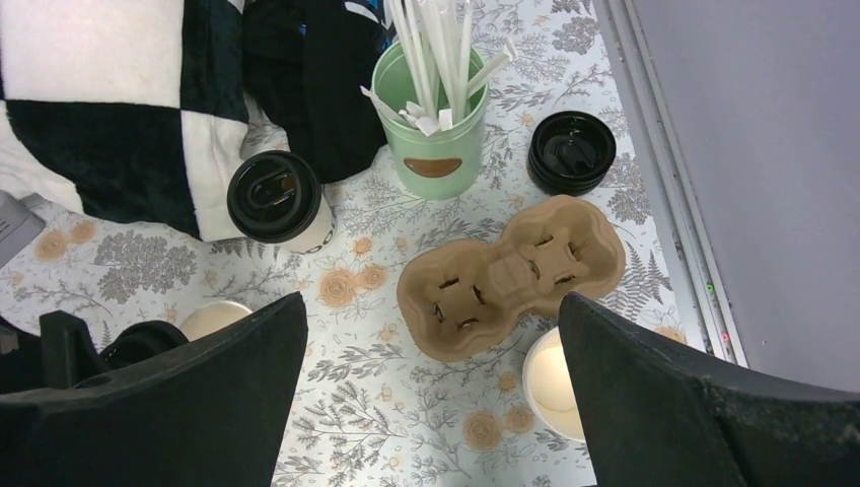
What is the depth value of the black lid at pixel x=276, y=190, in cm?
40.6
What is the depth value of the mint-green cup at pixel x=437, y=159, in cm?
42.4
Looking at the picture, what's the actual width of the black lid at pixel x=276, y=190, in cm?
8.5
Give the 3D distance separating the mint-green cup at pixel x=437, y=159 and the black lid at pixel x=276, y=190. Answer in cm.
15.4
